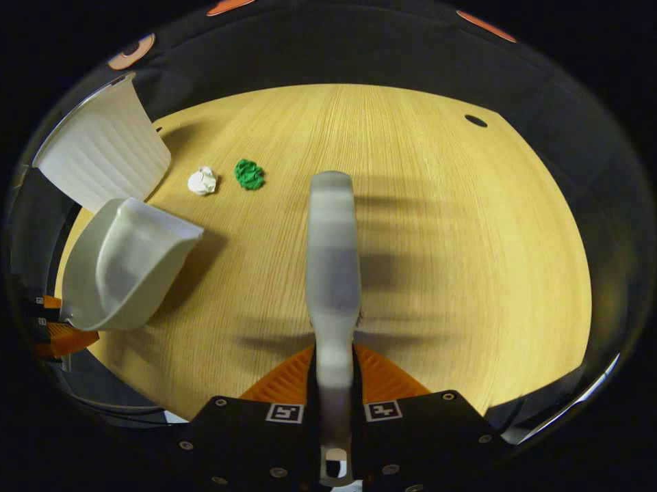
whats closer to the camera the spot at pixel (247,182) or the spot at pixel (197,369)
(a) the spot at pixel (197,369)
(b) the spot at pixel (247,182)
a
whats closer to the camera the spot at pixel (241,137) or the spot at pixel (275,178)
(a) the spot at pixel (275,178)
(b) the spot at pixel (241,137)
a
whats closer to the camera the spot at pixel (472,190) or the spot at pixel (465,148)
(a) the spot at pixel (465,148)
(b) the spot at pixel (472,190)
b
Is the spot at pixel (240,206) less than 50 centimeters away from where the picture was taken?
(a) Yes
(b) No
a
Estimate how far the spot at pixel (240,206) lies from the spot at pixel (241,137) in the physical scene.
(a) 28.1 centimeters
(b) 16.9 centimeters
b
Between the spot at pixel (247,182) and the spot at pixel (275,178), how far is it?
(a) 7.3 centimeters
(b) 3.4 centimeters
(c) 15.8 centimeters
b
